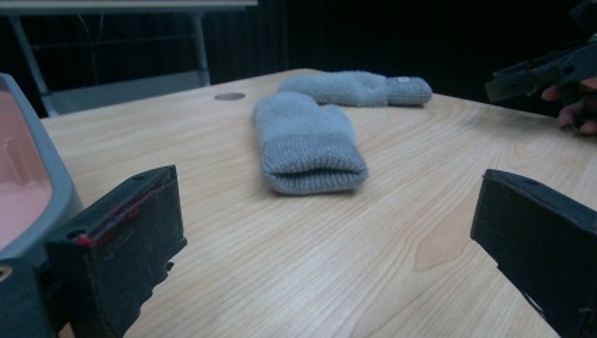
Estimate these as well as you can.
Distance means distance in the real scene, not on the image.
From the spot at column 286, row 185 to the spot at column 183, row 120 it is 23cm.
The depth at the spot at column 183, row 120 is 40cm.
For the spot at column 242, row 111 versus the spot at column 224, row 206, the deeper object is the spot at column 242, row 111.
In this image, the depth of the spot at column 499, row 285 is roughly 16cm.
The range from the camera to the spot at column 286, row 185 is 23cm.
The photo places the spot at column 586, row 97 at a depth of 32cm.
